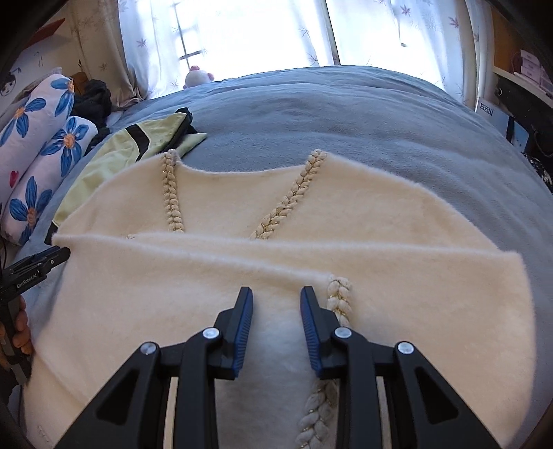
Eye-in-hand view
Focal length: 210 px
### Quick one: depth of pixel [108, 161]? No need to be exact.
11 inches

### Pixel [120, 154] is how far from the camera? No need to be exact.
12 inches

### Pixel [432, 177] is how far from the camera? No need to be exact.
8 inches

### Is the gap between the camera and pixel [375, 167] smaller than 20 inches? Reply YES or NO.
YES

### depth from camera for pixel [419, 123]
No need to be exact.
11 inches

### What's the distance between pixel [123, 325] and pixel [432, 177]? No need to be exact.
13 inches

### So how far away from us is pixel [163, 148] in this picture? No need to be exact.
10 inches

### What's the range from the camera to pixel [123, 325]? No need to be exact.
4 inches

